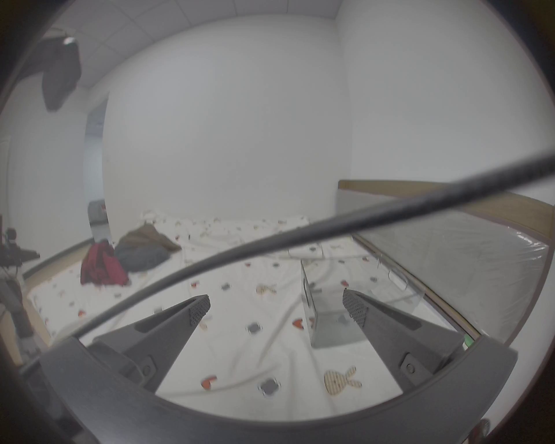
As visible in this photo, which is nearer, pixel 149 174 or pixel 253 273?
pixel 253 273

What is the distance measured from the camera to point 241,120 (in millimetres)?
1191

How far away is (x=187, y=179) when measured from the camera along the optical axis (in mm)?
1306

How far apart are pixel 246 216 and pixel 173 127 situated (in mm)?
1197

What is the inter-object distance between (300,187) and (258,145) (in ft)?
1.788

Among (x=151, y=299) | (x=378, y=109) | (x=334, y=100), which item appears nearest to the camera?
(x=151, y=299)

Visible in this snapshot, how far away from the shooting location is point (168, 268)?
2.131 ft

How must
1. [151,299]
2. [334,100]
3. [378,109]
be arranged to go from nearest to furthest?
[151,299] < [378,109] < [334,100]

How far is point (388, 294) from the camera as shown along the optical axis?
0.453 meters

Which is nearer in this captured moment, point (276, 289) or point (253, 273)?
point (276, 289)

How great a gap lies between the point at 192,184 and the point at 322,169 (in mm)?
1260

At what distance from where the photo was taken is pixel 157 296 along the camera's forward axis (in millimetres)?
447

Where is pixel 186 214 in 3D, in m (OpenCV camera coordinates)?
(-0.920, -0.075, 1.382)

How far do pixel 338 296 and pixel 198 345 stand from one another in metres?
0.471

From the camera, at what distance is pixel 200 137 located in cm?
121.5

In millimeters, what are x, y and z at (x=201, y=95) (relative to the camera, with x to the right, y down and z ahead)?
(-733, -1233, 1088)

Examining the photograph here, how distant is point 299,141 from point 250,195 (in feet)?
2.203

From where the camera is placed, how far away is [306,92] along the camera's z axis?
3.693 feet

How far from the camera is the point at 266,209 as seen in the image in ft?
4.521

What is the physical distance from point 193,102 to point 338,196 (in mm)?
1700

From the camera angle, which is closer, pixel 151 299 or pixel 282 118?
pixel 151 299

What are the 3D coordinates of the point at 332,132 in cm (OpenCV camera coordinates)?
(52.5, -85.3, 124.1)

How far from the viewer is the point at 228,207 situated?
1.369 m
